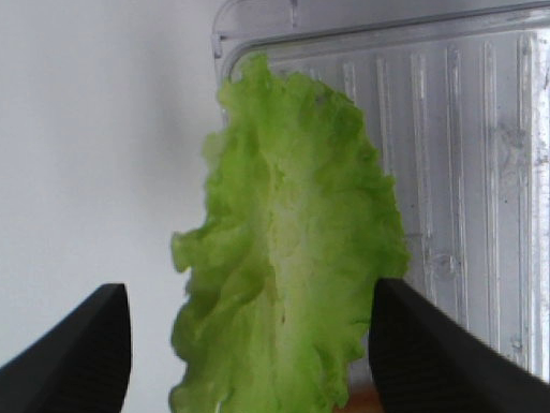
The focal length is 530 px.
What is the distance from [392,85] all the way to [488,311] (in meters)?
0.090

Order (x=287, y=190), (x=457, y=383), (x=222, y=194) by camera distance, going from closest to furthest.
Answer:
1. (x=457, y=383)
2. (x=222, y=194)
3. (x=287, y=190)

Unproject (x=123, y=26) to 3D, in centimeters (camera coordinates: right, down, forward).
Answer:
(-4.9, -5.9, 16.9)

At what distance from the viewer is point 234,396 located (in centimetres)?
12.2

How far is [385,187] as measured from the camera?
18.4 cm

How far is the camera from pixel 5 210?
185 millimetres

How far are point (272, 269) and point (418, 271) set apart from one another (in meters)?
0.072

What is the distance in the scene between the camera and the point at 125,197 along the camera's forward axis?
0.185 m

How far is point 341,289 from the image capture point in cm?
18.3

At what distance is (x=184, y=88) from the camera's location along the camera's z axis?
0.175 metres

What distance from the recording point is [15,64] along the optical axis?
0.171 metres

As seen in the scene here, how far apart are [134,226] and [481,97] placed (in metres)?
0.127

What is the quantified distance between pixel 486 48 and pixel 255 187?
3.73 inches

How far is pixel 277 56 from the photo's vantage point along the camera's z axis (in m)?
0.173

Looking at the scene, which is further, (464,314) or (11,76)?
(464,314)

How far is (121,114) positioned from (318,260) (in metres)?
0.083

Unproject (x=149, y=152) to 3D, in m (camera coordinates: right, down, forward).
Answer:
(-0.043, -0.019, 0.181)

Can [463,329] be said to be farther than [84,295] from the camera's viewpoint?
No

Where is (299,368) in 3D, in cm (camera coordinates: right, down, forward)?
(0.7, 4.9, 16.6)

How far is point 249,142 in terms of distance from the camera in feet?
0.432

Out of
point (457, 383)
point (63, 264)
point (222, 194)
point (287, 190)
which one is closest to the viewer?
point (457, 383)
